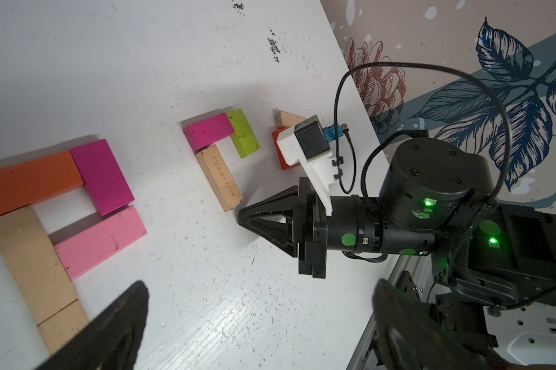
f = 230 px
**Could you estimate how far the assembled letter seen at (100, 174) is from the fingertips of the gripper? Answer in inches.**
7.1

